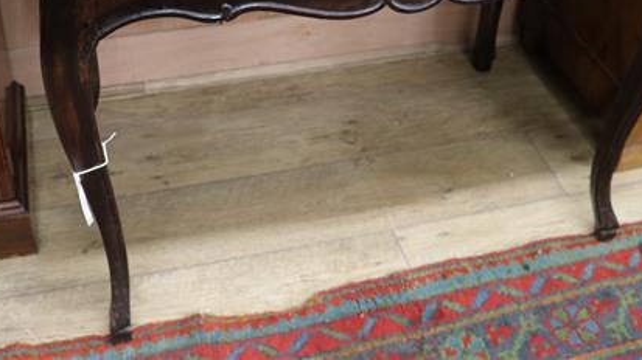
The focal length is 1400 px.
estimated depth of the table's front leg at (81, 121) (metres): 2.53
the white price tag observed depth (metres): 2.63
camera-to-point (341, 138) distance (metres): 3.48
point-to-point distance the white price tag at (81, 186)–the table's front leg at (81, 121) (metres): 0.16
